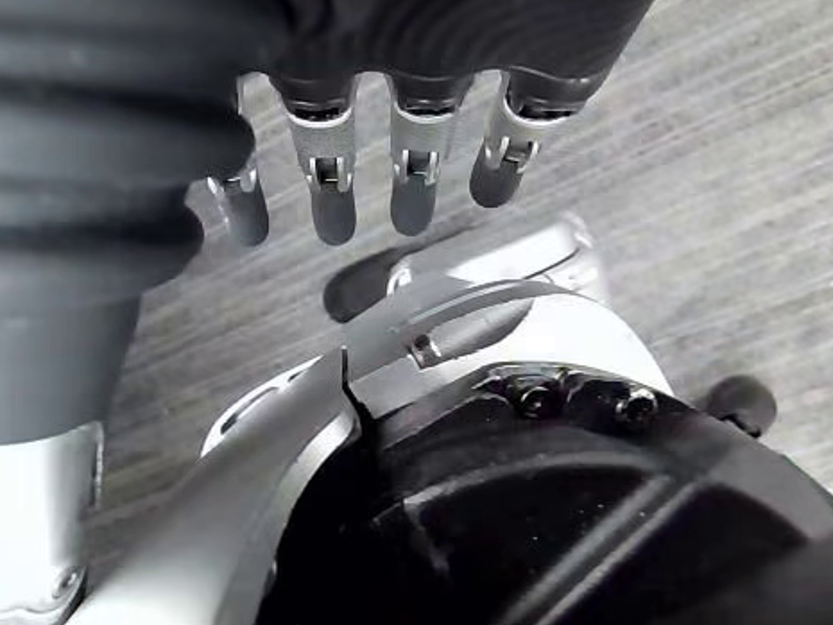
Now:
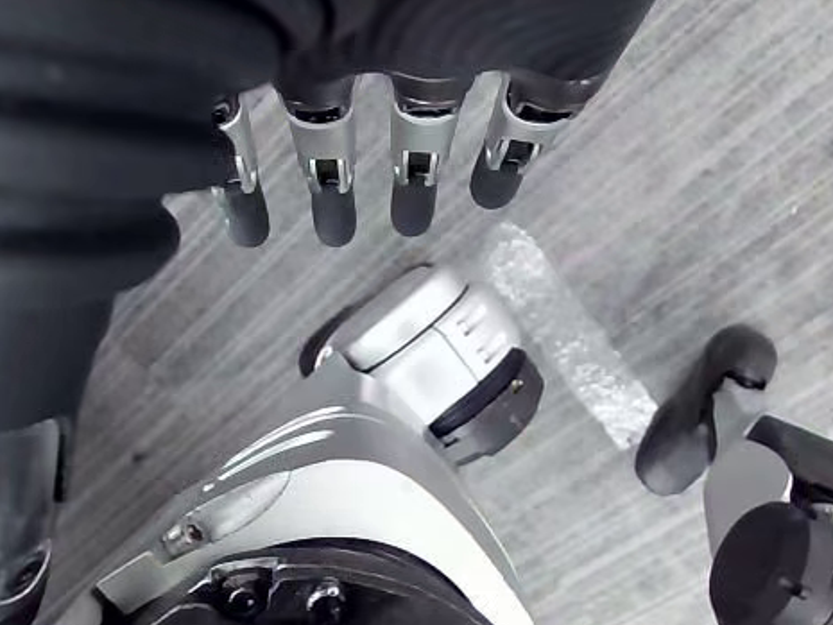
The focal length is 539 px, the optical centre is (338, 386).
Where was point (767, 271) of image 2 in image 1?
[791, 333]
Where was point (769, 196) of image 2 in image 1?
[815, 263]
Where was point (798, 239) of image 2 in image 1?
[827, 311]
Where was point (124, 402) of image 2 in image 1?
hidden
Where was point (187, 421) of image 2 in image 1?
[188, 320]
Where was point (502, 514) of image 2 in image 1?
hidden
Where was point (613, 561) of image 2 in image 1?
hidden
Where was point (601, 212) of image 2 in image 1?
[662, 230]
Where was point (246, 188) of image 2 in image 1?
on the gripper
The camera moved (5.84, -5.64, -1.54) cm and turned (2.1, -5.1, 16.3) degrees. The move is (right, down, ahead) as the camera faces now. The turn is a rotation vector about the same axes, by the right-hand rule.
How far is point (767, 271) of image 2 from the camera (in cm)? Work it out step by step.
In image 1: (791, 333)
Lens distortion: small
Without the rotation = (791, 333) rotated by (-2.1, 5.1, -16.3) degrees = (841, 208)
Parallax in x = 841 - 767 = 74 px
Pixels from centre = 841 - 338 = 503 px
Depth = (focal length · move right - pixels from centre · move ahead) / parallax = (539 · 5.84 - 503 · (-1.54)) / 74 = (3147.76 - (-774.62)) / 74 = 3922.38 / 74 = 53.0 cm
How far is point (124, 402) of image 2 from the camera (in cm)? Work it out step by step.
In image 1: hidden, so can't triangulate
Depth ≈ 70.8 cm
